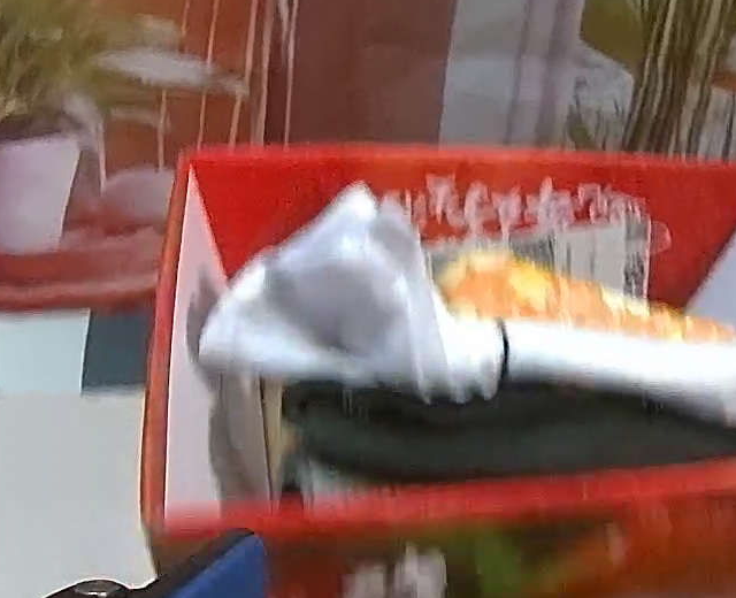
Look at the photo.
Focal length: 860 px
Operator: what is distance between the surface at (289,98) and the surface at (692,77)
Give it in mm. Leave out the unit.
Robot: 305
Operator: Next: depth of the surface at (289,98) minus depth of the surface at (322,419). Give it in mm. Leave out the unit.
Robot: 332
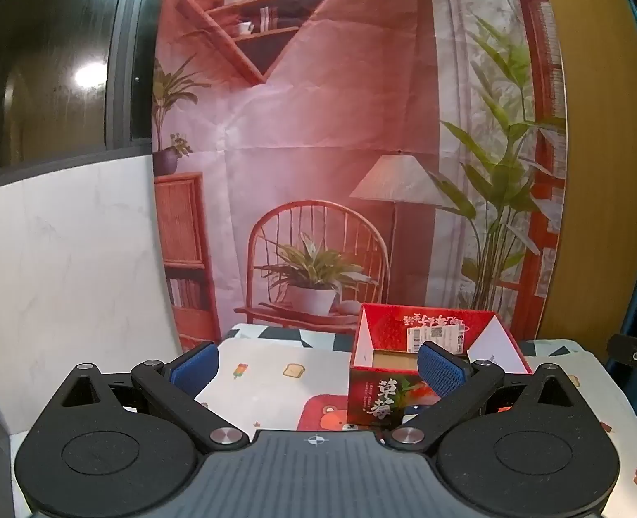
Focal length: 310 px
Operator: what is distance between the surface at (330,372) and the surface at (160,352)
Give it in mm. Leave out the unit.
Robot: 923
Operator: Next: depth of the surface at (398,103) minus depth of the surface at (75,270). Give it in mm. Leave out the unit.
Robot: -185
